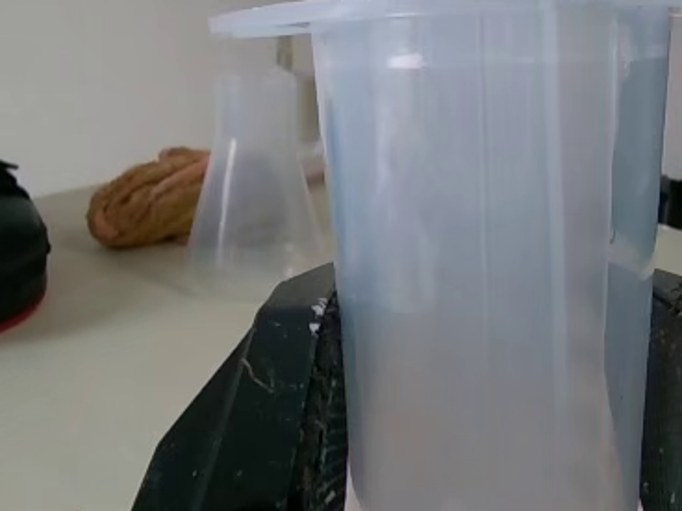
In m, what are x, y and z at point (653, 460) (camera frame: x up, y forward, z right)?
(-0.024, 0.081, 0.036)

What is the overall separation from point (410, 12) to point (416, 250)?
0.94 inches

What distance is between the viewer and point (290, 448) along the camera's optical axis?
0.062m

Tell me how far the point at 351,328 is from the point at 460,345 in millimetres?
14

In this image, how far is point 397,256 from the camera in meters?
0.076

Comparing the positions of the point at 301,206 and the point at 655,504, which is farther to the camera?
the point at 301,206

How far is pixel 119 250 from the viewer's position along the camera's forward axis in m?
0.505

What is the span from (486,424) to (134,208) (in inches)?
17.48

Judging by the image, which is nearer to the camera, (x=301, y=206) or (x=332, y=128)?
(x=332, y=128)

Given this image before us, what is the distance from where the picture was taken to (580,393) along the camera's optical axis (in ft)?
0.249

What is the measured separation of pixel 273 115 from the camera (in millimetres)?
439

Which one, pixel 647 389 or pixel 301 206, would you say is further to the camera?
pixel 301 206

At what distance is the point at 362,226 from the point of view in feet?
0.259

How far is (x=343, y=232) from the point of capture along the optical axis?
0.271ft

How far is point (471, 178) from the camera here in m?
0.071

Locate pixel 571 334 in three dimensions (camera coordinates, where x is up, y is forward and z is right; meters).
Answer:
(-0.008, 0.074, 0.024)
